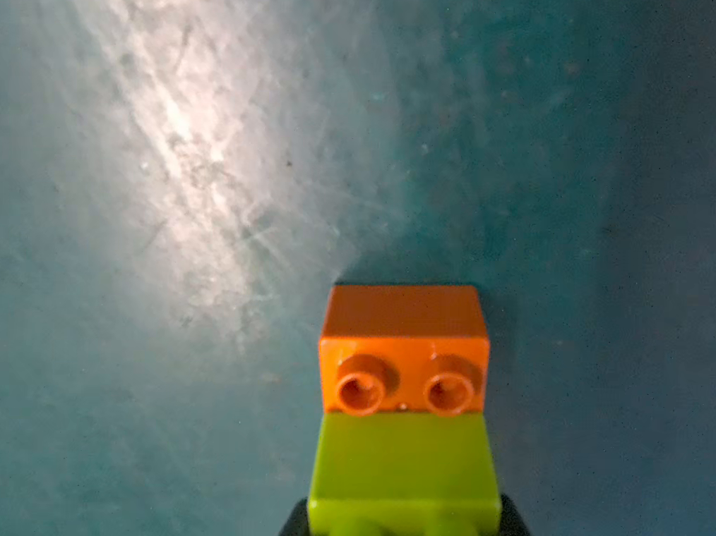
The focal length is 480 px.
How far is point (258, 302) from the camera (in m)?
0.11
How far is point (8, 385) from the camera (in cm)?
11.7
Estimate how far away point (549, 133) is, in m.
0.09
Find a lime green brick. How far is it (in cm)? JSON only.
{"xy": [404, 498], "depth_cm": 7.5}
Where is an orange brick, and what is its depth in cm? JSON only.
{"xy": [404, 337], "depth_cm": 8.5}
